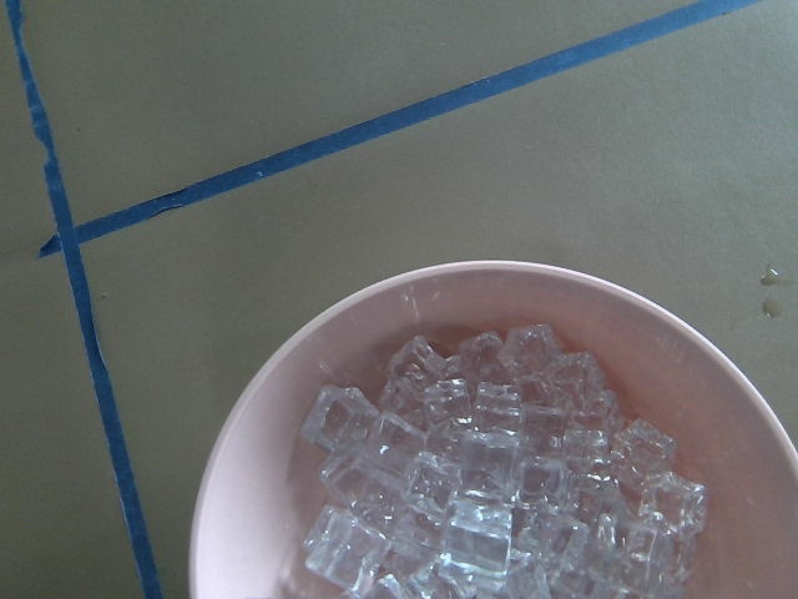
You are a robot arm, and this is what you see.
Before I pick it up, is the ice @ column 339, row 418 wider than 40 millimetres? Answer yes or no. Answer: no
